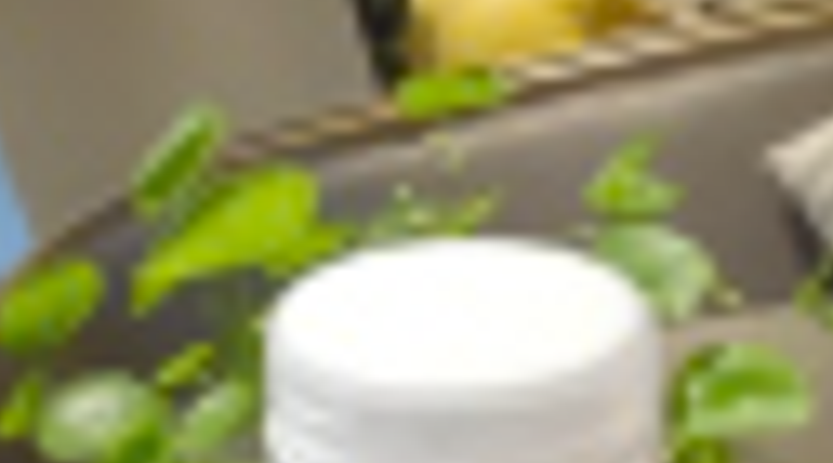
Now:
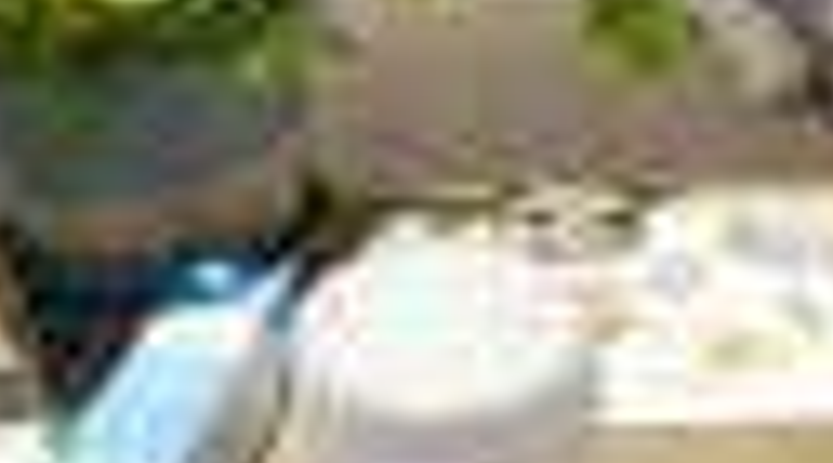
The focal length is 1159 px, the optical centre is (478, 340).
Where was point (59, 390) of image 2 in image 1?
out of view
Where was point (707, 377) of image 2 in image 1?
out of view
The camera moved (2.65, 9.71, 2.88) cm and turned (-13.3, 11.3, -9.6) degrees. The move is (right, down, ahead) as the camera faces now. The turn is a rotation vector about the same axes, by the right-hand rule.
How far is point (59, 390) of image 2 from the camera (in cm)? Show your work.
Match in image 1: out of view, so can't triangulate
Depth ≈ 39.3 cm
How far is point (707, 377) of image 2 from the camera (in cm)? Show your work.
Match in image 1: out of view, so can't triangulate
Depth ≈ 39.7 cm
